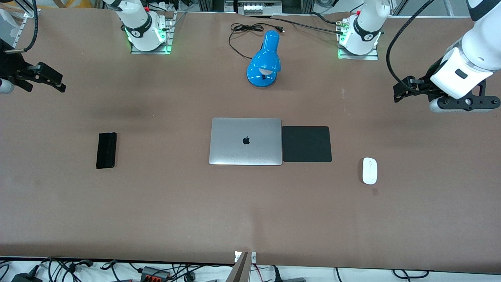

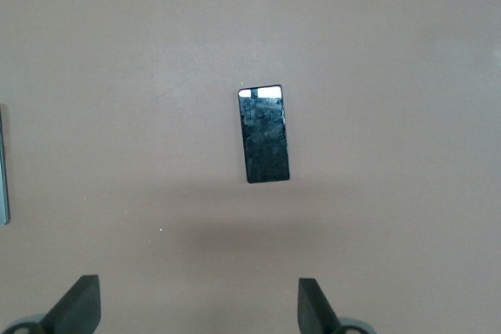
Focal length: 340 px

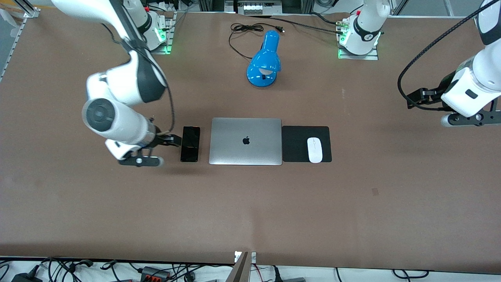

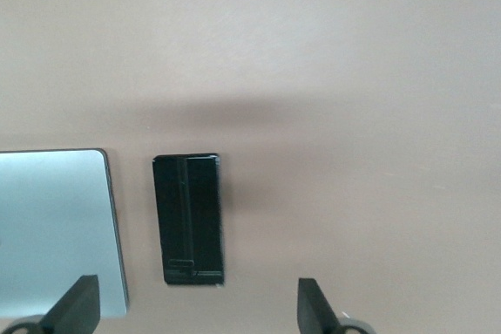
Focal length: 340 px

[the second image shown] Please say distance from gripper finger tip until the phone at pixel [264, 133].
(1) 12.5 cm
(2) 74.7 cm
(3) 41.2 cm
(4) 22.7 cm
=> (3)
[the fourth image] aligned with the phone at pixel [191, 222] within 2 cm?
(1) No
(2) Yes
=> (1)
